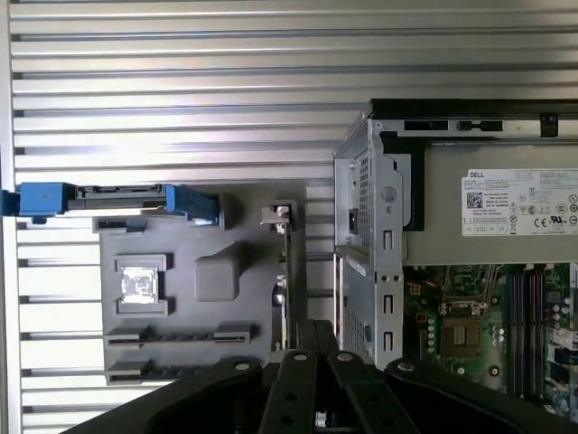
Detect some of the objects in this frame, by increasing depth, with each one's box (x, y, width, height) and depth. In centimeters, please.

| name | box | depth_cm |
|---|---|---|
| silver CPU chip | [121, 268, 38, 36] | 36.1 |
| green motherboard | [404, 264, 174, 157] | 36.9 |

